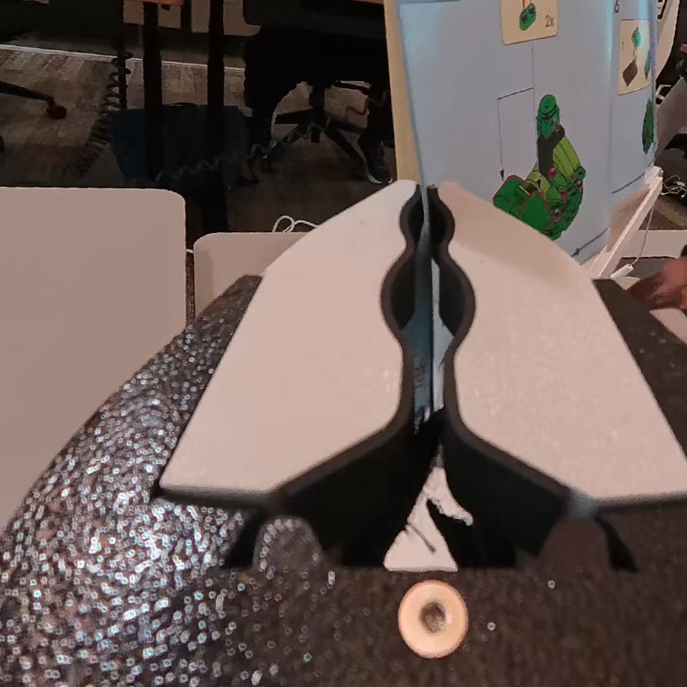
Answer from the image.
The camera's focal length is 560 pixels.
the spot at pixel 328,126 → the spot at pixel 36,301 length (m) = 2.203
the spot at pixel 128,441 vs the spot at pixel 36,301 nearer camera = spot at pixel 128,441
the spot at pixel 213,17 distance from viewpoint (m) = 1.599
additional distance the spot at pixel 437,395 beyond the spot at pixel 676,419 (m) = 0.076
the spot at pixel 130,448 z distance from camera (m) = 0.076
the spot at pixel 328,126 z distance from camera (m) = 2.354
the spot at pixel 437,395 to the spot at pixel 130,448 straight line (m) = 0.085
